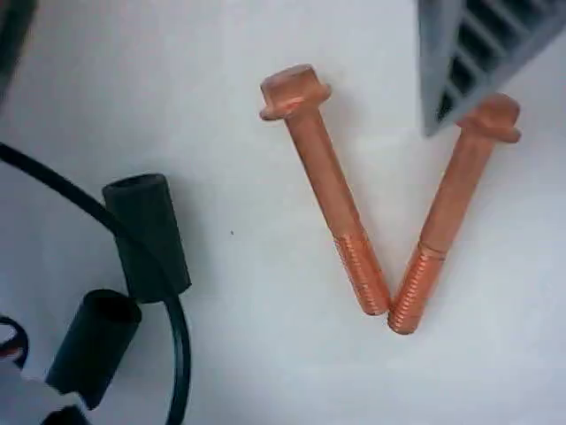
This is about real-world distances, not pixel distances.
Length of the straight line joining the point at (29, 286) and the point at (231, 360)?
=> 9.5 cm.
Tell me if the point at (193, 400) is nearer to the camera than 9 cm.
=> No.
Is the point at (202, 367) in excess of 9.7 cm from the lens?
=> Yes.
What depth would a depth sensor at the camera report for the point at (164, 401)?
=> 17.8 cm.
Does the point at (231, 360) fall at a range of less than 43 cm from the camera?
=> Yes.
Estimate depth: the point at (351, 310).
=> 17.9 cm.
